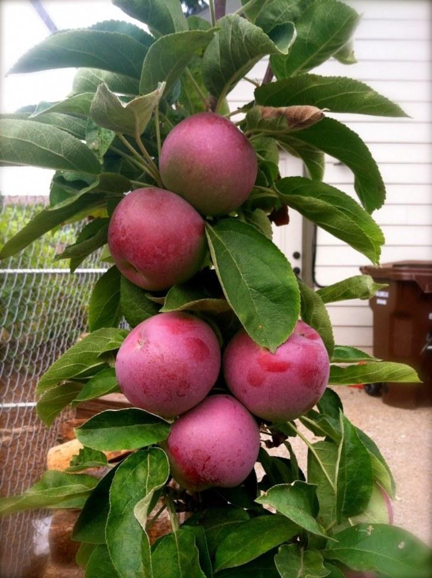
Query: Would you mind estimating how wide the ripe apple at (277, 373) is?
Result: Width-wise, the ripe apple at (277, 373) comes in at 6.8 centimetres.
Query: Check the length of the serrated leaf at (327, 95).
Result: The physical length of the serrated leaf at (327, 95) comes to roughly 10.4 centimetres.
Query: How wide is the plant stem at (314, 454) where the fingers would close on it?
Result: Edge to edge, the plant stem at (314, 454) spans 0.3 centimetres.
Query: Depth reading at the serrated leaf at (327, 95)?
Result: Measured from the camera, the serrated leaf at (327, 95) is 52.9 centimetres away.
